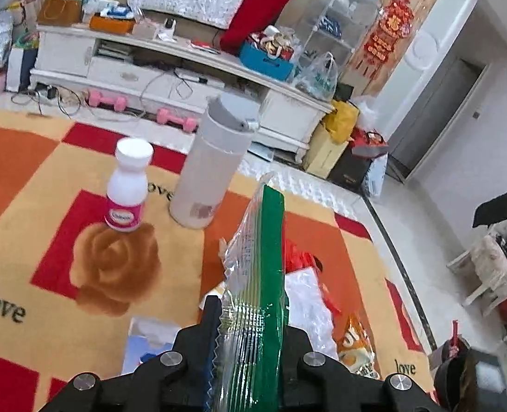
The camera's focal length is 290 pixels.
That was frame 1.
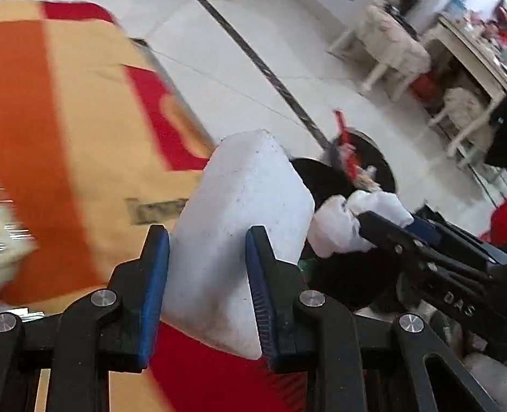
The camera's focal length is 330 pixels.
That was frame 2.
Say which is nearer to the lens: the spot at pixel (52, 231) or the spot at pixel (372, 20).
The spot at pixel (52, 231).

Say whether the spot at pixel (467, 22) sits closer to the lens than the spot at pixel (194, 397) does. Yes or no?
No.

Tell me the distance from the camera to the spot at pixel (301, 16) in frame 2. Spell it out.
Ninety-six inches.

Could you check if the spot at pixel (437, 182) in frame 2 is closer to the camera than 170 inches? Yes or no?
Yes.

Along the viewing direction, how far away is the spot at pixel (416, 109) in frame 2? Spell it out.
One hundred inches.

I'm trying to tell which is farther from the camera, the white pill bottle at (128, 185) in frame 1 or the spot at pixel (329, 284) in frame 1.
The spot at pixel (329, 284) in frame 1.

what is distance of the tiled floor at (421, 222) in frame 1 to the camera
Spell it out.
Ninety-nine inches.

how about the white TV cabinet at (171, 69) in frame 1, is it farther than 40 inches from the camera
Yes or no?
Yes.

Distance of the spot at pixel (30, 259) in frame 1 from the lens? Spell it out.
Nine inches.

